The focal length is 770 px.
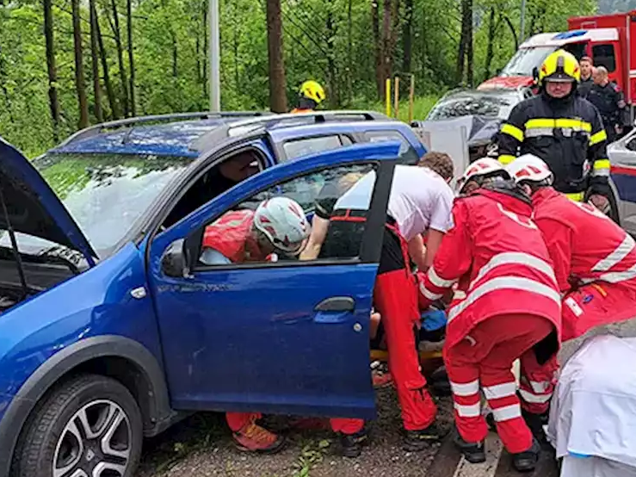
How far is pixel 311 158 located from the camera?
376 centimetres

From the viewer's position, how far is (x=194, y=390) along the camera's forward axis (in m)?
3.72

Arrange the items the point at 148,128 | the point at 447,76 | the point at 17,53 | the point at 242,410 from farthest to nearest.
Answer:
the point at 447,76
the point at 17,53
the point at 148,128
the point at 242,410

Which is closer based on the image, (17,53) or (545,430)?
(545,430)

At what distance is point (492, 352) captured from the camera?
3554mm

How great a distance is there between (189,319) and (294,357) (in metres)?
0.52

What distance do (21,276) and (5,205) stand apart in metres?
0.32

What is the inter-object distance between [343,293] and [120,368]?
42.1 inches

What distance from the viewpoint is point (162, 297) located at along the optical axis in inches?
143

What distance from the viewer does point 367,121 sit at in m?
5.32

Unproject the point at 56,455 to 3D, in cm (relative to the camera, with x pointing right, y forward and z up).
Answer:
(-106, 324, -88)

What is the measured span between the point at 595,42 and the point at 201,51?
18.2 m

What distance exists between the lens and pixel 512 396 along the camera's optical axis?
11.7ft

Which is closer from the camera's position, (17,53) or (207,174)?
(207,174)

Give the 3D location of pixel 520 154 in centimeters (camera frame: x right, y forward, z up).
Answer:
(162, 604, 67)

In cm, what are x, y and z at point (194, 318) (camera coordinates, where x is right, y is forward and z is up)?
(-57, 366, -37)

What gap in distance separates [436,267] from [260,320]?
0.88 m

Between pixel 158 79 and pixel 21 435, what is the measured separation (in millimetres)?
29062

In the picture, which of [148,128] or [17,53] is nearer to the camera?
[148,128]

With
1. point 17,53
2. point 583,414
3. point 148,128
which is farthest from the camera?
point 17,53

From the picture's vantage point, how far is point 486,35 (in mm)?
37110

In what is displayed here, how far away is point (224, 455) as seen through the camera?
12.9 feet

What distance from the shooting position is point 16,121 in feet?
80.2
